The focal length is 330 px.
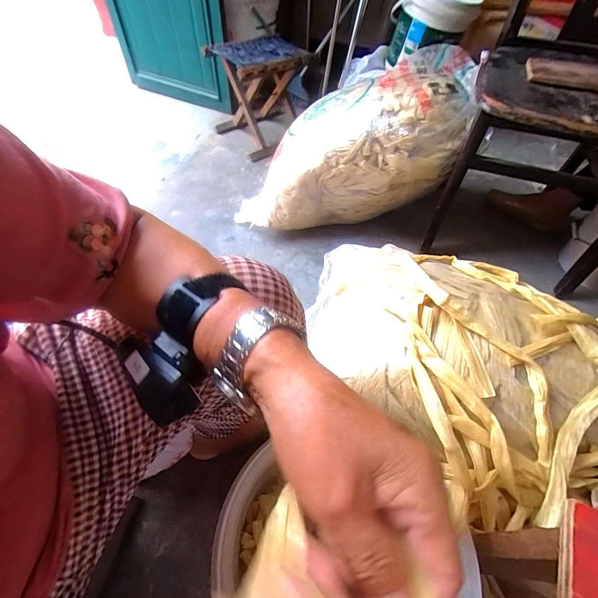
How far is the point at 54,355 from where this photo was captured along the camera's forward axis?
11.89 inches

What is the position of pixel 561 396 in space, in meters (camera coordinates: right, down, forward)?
(0.380, 0.140, 0.478)

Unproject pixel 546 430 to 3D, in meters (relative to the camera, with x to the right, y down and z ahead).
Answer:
(0.336, 0.178, 0.448)

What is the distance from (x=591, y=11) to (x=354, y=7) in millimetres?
1115

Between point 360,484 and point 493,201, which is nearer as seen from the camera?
point 360,484

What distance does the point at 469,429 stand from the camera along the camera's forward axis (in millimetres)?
443

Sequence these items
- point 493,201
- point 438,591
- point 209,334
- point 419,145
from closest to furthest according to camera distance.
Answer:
1. point 438,591
2. point 209,334
3. point 419,145
4. point 493,201

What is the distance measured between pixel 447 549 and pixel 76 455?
282 mm

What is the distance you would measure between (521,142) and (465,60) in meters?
0.693

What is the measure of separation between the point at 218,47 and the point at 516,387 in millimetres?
1294

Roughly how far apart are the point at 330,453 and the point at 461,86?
94.5cm

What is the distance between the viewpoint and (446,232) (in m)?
1.005

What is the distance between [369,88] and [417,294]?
1.912 feet

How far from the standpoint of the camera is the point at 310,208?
88.7cm

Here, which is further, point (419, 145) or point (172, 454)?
point (419, 145)

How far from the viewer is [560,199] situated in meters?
1.043

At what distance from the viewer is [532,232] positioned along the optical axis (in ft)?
3.444

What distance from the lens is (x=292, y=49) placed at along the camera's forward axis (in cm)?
112.4

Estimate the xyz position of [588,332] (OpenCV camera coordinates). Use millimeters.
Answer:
(443, 51, 507)

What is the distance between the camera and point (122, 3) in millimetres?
1285

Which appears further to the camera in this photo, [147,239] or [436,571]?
[147,239]

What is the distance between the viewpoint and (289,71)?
3.653 feet

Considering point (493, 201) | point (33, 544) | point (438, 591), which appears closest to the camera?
point (438, 591)
